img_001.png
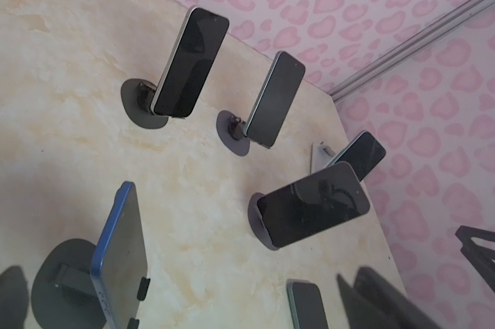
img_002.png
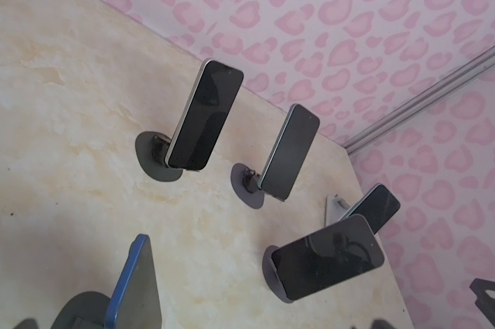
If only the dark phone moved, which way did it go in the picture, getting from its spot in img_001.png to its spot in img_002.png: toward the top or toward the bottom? toward the bottom
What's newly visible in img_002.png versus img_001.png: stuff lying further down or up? up
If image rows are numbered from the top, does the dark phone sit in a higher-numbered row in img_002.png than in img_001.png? yes
